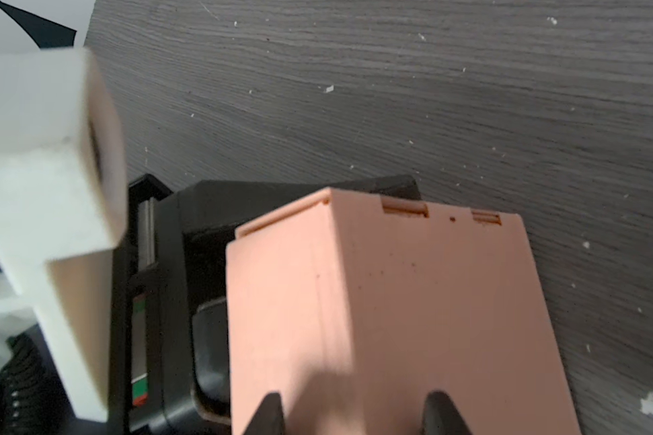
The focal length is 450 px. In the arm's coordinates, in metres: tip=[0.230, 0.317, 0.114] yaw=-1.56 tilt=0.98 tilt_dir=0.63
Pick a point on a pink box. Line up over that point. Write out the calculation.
Pink box: at (387, 305)
Going straight down, the gripper lands at: (350, 415)
Error right in the image ≈ 0.004 m
Error up in the image ≈ 0.020 m
Image right, in the arm's axes = (cos(yaw), sin(yaw)) = (cos(-1.56), sin(-1.56)) = (0.011, -1.000)
Image up, in the arm's axes = (-sin(yaw), cos(yaw)) = (1.000, 0.011)
Move = error right × image right + error up × image up = 0.004 × (0.011, -1.000) + 0.020 × (1.000, 0.011) = (0.020, -0.004) m
Target = tip + move = (0.230, 0.317) + (0.020, -0.004) = (0.250, 0.313) m
Length of the move = √(0.020² + (-0.004)²) = 0.02040 m
Lined up before the move (within 0.02 m)? 0.02040 ≥ 0.02, so no
